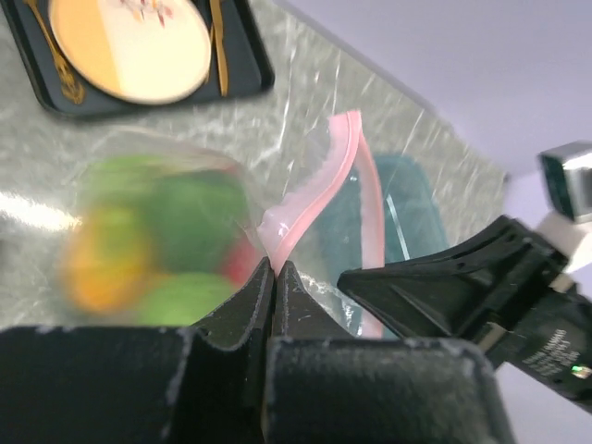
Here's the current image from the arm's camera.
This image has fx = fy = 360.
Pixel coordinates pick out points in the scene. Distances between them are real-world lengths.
The straight-line distance between pixel (511,203) and pixel (348,235) is 0.567 m.
The distance from pixel (400,74) to pixel (536,292) is 0.672 m.
The camera is separated from pixel (348,235) by 0.656 m.
In the real scene, pixel (259,164) and pixel (201,99) are separated by 0.132 m, point to point.
The camera is separated from pixel (400,74) by 0.762 m.
Depth-wise, pixel (511,203) exceeds pixel (201,99) by 0.404 m.
Pixel (259,164) appears at a camera distance of 0.590 m.
